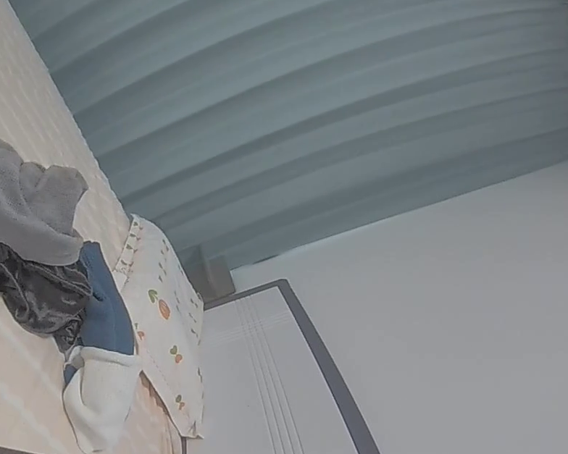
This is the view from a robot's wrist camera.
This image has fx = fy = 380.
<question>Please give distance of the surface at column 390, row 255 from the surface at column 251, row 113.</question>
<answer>The distance from the surface at column 390, row 255 to the surface at column 251, row 113 is 77.3 centimetres.</answer>
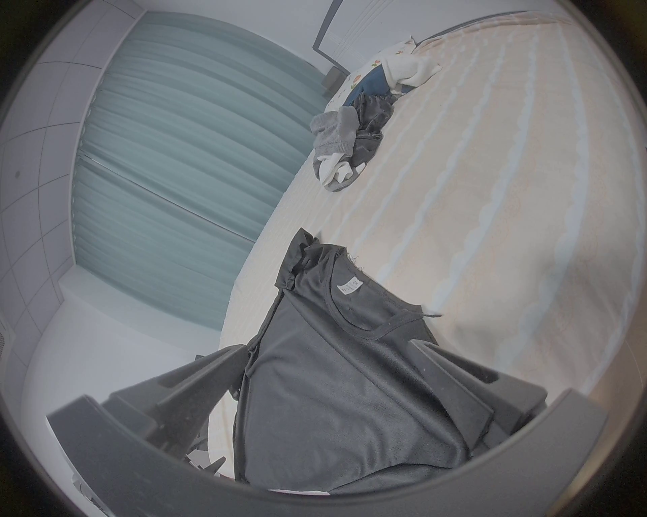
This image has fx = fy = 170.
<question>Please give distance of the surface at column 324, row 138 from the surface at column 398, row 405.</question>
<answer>The distance from the surface at column 324, row 138 to the surface at column 398, row 405 is 46.6 centimetres.</answer>
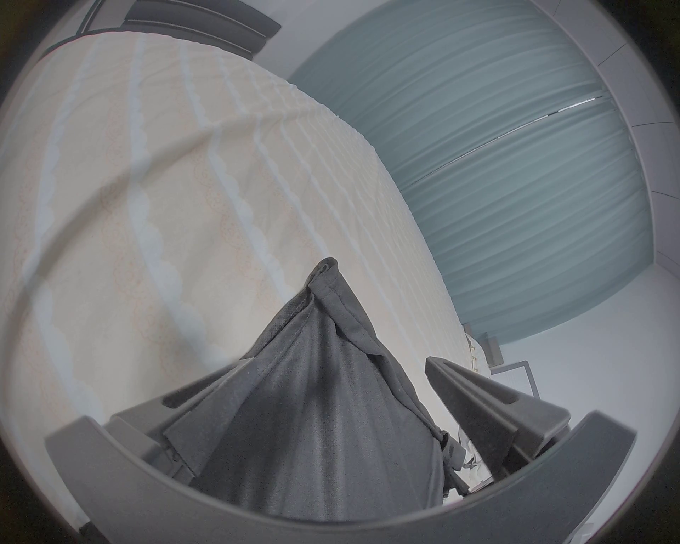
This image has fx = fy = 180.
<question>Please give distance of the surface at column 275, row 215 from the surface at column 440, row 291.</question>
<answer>The distance from the surface at column 275, row 215 to the surface at column 440, row 291 is 87.9 centimetres.</answer>
